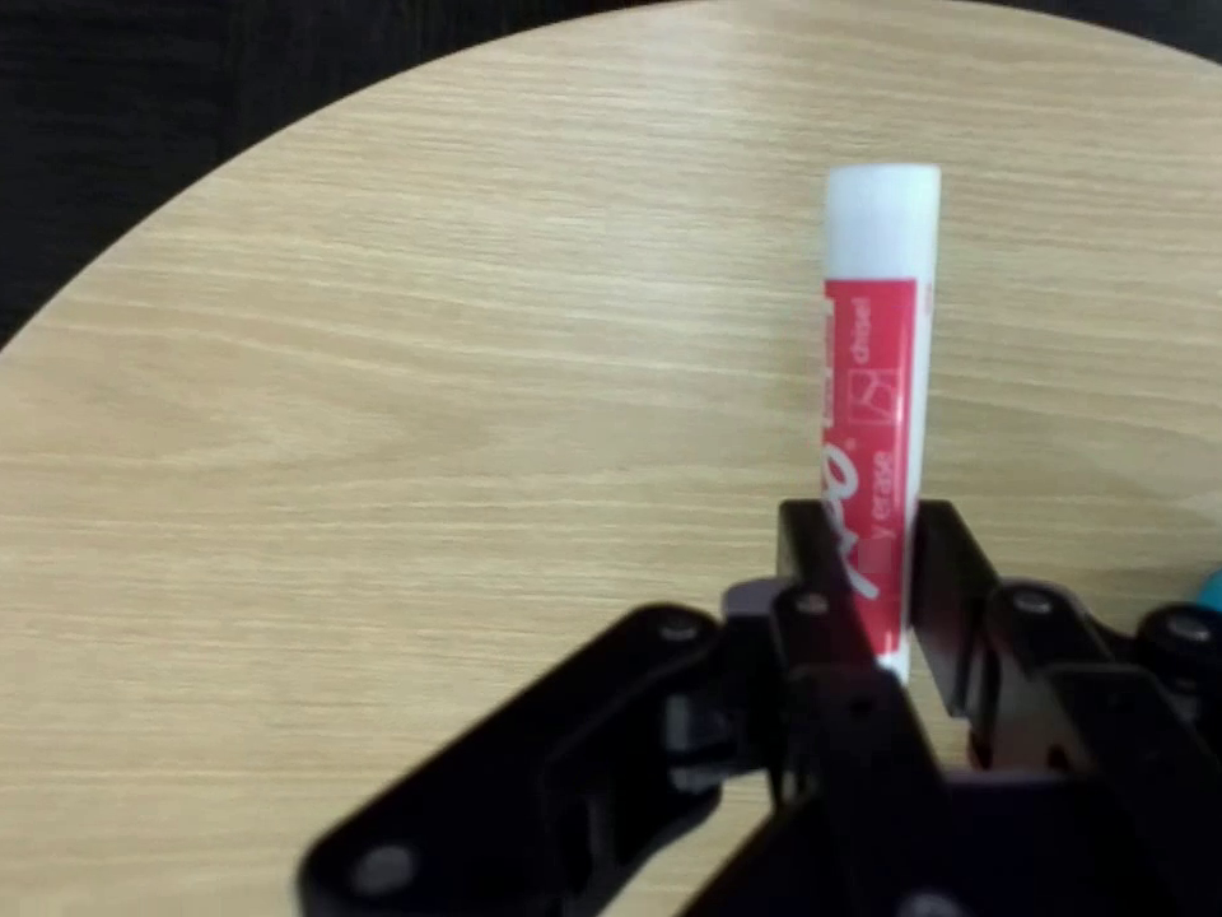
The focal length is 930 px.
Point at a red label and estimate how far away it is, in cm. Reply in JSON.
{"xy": [871, 326], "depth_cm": 15.1}
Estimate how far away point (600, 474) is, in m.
0.377
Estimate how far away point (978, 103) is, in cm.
37.1
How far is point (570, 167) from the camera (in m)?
0.371
